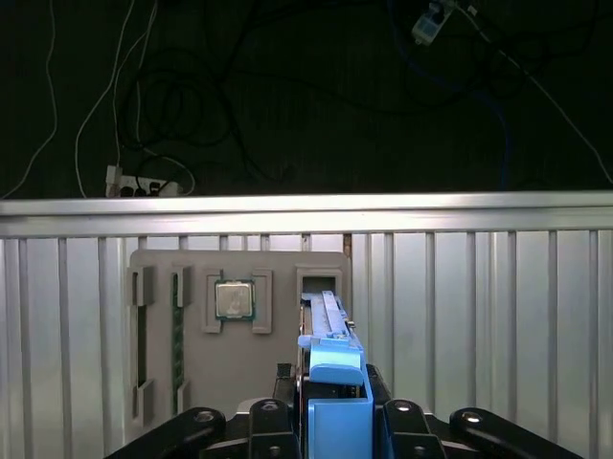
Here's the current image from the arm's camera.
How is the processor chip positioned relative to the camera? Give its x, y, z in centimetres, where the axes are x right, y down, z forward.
(-6.5, 6.2, 34.8)

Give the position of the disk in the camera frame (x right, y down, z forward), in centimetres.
(0.9, 4.4, 13.2)

